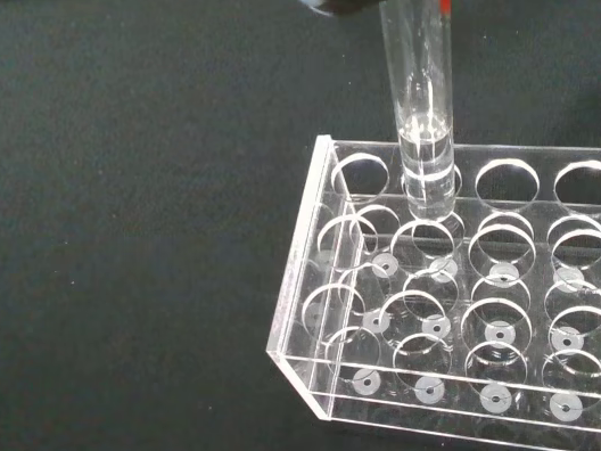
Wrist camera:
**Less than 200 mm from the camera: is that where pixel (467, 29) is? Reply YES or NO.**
NO.

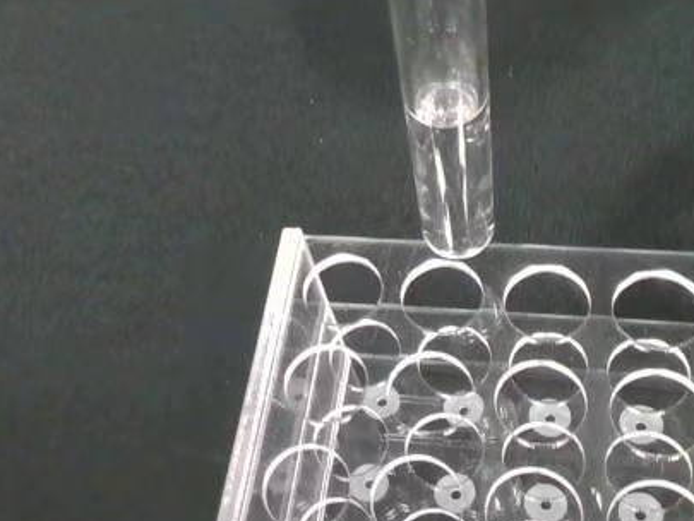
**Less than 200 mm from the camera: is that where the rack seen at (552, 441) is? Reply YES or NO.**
NO.

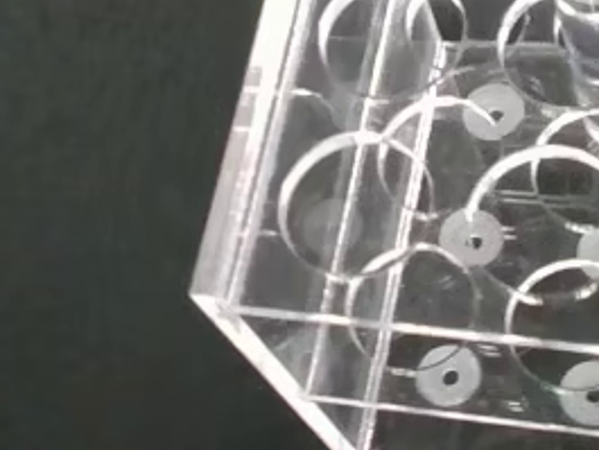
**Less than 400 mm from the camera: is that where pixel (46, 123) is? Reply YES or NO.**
YES.

